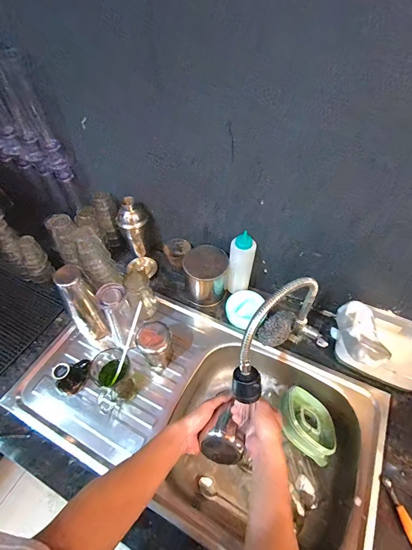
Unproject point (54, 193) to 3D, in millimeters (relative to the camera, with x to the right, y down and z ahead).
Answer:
(-455, -244, 877)

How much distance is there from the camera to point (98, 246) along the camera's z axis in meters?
0.641

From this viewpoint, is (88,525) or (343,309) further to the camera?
(343,309)

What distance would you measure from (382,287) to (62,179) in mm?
862

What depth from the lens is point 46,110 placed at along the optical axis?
704mm

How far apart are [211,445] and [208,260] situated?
1.298 feet

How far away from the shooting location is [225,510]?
0.609 metres

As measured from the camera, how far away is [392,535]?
492 millimetres

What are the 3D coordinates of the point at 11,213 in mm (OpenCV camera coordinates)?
(-671, -211, 1007)

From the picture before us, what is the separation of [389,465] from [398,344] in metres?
0.251

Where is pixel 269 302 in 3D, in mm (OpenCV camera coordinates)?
(99, 42, 453)

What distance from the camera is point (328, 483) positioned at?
617 millimetres

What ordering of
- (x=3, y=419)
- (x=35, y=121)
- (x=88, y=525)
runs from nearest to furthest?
(x=88, y=525) → (x=3, y=419) → (x=35, y=121)

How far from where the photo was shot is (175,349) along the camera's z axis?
0.709 metres

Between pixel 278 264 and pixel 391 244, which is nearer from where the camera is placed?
pixel 391 244

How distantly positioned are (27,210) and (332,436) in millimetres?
1110

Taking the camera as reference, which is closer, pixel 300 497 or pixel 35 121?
pixel 300 497

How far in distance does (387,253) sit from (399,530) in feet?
1.575

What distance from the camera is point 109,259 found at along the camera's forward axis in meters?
0.680

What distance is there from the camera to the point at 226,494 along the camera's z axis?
0.632 meters

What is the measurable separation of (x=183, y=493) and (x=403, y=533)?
15.71 inches

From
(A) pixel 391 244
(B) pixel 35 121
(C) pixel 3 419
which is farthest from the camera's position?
(B) pixel 35 121

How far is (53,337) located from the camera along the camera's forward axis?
72.6 centimetres
